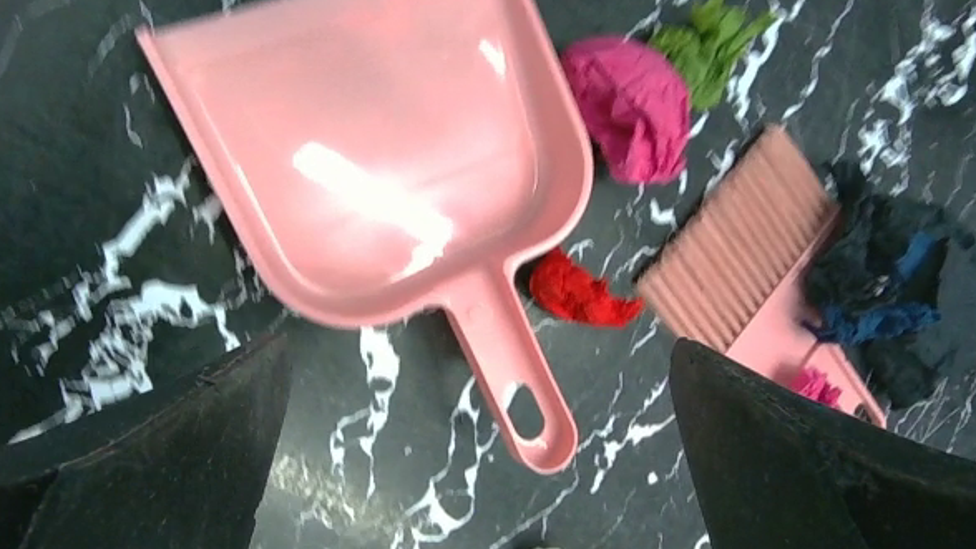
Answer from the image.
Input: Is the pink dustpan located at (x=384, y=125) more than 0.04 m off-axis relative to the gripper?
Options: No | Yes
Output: Yes
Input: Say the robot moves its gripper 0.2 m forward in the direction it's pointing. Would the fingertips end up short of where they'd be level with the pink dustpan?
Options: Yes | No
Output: No
